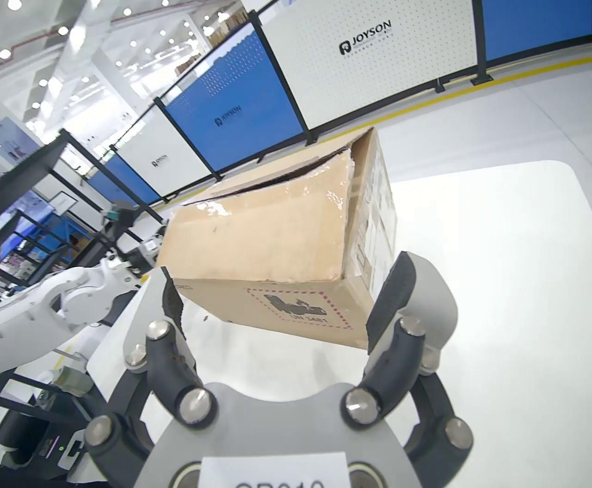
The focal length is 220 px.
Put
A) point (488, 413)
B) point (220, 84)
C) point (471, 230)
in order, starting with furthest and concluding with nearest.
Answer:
point (220, 84) > point (471, 230) > point (488, 413)

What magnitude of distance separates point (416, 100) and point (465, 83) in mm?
377

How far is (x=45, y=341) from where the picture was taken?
14.01 inches

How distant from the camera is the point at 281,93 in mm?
2099

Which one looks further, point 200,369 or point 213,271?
point 200,369

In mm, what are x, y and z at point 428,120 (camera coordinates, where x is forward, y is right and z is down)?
(1555, 1047, -917)

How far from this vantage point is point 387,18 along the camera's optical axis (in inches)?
58.48

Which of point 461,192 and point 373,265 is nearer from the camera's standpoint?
point 373,265

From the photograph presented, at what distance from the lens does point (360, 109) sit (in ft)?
6.734

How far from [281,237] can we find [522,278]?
0.279 m

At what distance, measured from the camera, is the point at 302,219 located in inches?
8.35

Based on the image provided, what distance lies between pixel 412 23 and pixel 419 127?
0.779 meters

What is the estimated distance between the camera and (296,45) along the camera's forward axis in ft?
5.821

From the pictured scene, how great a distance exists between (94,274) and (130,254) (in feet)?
0.222

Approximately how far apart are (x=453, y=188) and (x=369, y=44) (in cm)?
201.7

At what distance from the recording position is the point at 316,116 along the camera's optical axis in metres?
2.208

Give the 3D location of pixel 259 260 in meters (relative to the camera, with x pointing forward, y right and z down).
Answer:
(0.221, -0.027, 0.016)

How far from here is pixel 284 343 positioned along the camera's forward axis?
1.123 ft

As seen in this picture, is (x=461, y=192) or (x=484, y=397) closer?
(x=484, y=397)

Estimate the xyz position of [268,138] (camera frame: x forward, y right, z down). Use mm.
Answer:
(2518, -216, -1214)

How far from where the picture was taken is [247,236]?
0.811 ft

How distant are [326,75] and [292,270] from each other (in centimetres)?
231.9

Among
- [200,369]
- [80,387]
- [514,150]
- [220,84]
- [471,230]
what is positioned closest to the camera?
[471,230]
